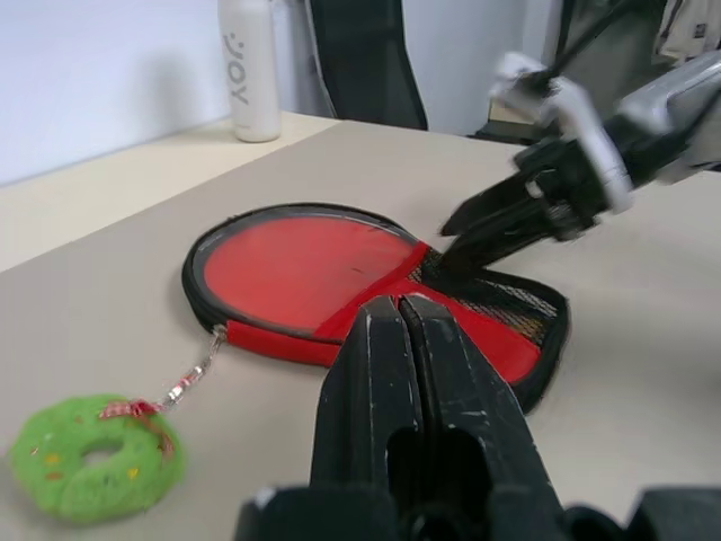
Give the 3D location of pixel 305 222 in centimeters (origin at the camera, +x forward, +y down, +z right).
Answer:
(41.6, -4.9, -4.9)

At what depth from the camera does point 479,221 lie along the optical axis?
0.30 metres

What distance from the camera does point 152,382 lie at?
0.25 meters

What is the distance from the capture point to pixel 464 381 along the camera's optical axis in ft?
0.22

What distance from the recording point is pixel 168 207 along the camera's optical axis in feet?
1.53

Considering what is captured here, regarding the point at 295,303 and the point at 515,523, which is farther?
the point at 295,303

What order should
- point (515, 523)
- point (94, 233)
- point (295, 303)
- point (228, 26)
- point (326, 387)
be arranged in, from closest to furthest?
point (515, 523) < point (326, 387) < point (295, 303) < point (94, 233) < point (228, 26)

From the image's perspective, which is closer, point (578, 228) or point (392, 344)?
point (392, 344)

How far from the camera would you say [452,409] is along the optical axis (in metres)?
0.06

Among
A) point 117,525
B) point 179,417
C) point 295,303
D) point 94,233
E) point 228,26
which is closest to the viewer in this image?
point 117,525

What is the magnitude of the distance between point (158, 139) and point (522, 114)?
1.994 ft

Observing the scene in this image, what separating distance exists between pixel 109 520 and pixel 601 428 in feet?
0.78

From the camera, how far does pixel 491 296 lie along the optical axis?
0.30 meters

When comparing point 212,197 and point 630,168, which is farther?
point 212,197

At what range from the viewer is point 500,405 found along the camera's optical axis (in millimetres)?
64

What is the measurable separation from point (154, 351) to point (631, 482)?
27.0 cm

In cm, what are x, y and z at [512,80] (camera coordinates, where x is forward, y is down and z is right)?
(26.9, -11.9, 9.4)

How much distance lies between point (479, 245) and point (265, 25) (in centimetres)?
51.2

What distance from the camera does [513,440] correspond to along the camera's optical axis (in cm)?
6.1

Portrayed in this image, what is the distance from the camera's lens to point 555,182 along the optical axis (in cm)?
25.8

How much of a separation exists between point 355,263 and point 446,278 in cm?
7.5

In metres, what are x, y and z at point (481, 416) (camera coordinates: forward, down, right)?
(0.062, 0.020, 0.017)

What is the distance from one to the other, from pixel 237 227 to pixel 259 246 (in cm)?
4.1
